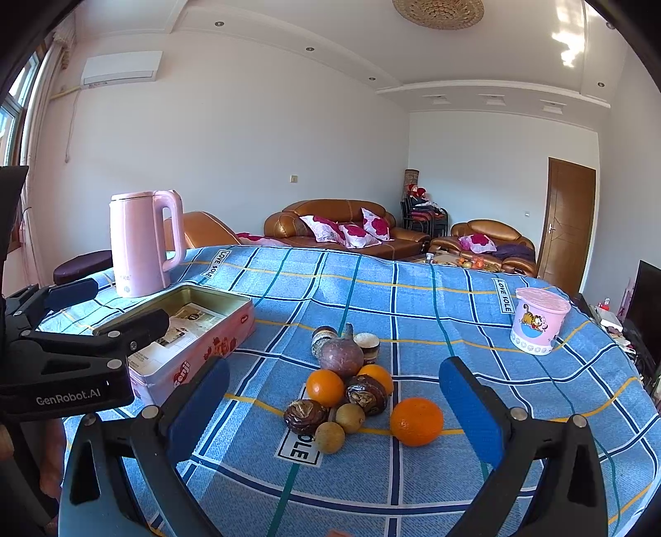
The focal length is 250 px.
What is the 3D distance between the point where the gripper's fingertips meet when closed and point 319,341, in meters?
0.162

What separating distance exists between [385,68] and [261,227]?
2850mm

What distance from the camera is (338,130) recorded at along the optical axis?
2.978 metres

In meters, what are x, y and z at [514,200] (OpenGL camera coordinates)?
(2.847, 1.323, -3.085)

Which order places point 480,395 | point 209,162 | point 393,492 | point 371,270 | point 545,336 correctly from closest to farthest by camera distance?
point 480,395
point 393,492
point 545,336
point 371,270
point 209,162

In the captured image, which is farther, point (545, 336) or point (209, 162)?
point (209, 162)

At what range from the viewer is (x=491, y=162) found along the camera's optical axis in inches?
125.34

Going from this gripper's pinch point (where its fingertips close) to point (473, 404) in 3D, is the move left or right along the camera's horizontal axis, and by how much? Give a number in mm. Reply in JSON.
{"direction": "right", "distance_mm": 49}

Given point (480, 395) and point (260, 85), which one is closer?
point (480, 395)

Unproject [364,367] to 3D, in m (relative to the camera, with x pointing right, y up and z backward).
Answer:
(0.031, -0.083, -0.244)

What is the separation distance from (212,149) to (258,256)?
2.169 metres

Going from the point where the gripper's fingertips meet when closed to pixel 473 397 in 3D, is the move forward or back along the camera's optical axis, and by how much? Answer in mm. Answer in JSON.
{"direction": "back", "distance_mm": 55}

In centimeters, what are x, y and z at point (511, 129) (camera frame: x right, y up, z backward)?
(288.9, 251.6, -276.5)

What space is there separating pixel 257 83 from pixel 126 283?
2.773 meters

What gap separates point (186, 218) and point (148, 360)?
1267mm

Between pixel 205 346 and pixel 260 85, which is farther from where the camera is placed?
pixel 260 85

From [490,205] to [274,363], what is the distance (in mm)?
4261

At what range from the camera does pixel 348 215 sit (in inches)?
121.30

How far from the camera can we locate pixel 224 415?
7.68 inches

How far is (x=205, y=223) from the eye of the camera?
4.100 feet

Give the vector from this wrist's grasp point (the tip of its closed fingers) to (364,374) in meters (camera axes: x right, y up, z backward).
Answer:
(0.027, -0.046, -0.093)

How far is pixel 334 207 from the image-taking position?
2.981m

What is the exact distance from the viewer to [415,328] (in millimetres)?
368

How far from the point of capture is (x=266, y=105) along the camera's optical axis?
7.243 ft

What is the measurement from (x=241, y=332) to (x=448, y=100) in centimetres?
454.3

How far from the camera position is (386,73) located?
103.59 inches

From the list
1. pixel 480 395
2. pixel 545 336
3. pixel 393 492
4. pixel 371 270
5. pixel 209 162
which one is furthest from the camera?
pixel 209 162
